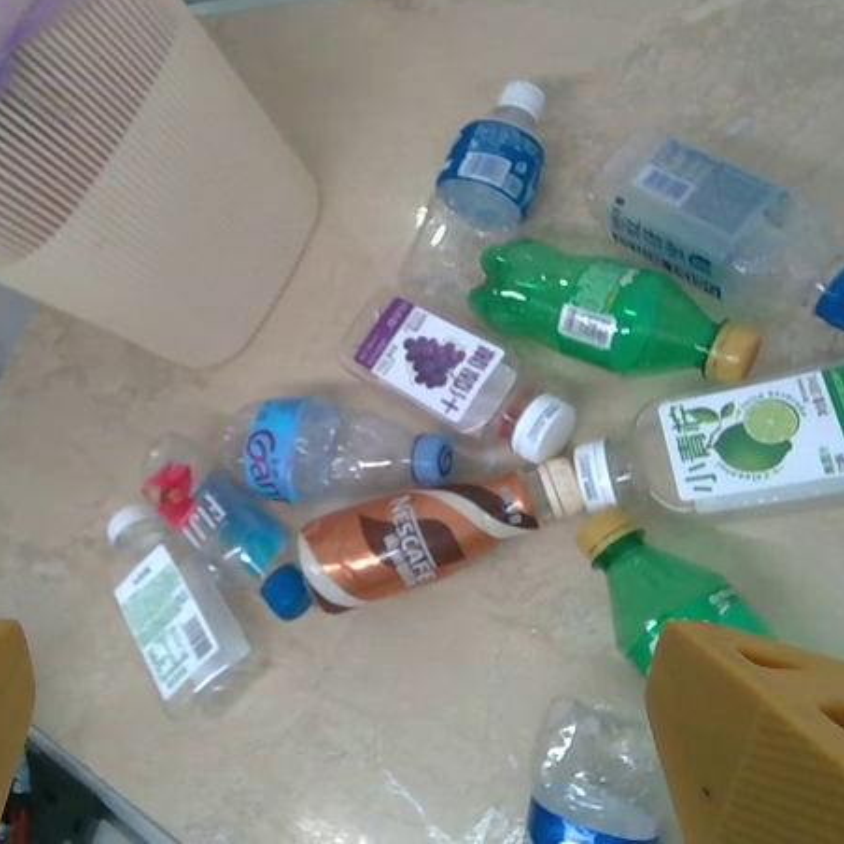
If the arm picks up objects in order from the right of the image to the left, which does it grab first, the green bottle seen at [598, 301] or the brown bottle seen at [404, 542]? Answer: The green bottle.
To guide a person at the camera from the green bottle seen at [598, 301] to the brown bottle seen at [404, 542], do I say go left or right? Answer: Left.
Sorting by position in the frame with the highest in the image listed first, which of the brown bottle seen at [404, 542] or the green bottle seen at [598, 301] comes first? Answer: The green bottle.
